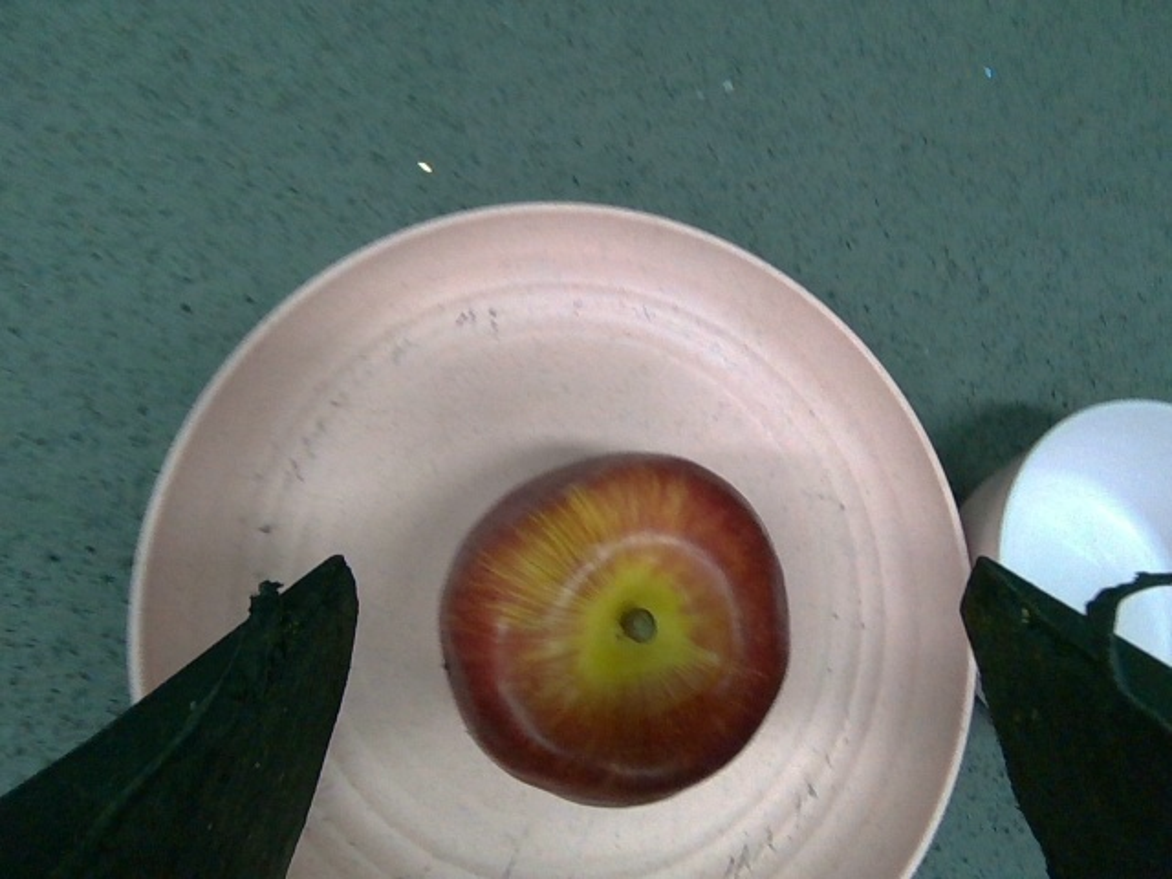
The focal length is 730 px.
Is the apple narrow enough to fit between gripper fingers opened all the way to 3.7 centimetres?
no
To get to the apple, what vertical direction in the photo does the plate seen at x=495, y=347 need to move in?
down
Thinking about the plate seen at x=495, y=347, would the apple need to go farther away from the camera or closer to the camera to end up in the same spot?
farther
